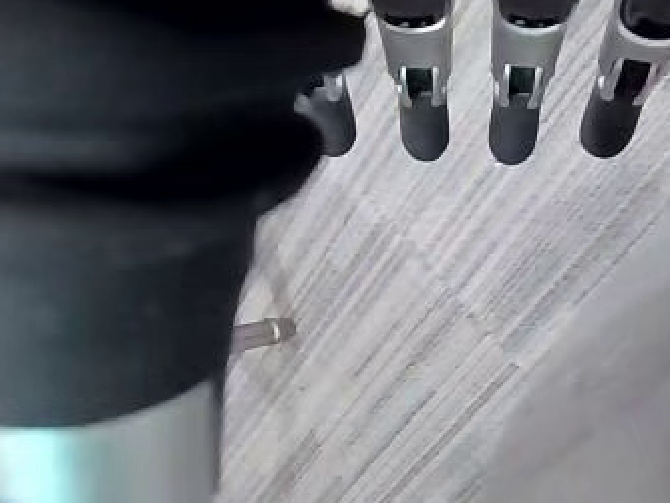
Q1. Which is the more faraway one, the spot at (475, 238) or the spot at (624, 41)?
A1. The spot at (475, 238), I'd say.

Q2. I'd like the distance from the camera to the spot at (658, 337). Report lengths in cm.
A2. Approximately 15.2 cm.

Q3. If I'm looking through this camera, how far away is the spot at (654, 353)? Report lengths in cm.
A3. I'd say 14.7 cm.

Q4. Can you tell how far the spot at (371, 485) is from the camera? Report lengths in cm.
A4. 84.5 cm.

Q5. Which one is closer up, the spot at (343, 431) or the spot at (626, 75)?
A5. The spot at (626, 75) is closest.

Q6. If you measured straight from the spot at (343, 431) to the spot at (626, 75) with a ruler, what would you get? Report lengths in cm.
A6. The distance is about 80.7 cm.

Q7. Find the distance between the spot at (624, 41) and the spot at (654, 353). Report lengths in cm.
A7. approx 7.9 cm

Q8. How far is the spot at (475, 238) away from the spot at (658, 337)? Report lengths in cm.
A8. The distance is about 55.0 cm.

